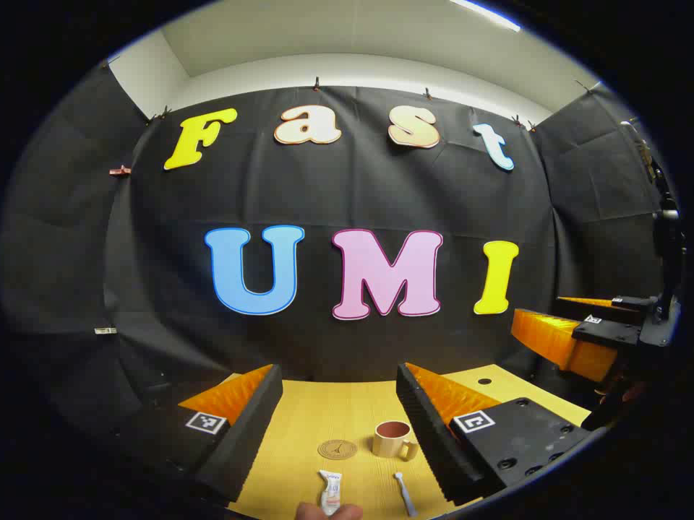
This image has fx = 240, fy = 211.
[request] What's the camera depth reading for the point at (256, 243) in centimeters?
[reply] 68.3
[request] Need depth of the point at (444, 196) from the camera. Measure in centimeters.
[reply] 72.0
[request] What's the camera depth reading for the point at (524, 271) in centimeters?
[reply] 72.4
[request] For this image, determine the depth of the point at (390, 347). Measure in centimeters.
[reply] 73.5
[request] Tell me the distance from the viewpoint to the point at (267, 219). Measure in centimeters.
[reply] 68.7
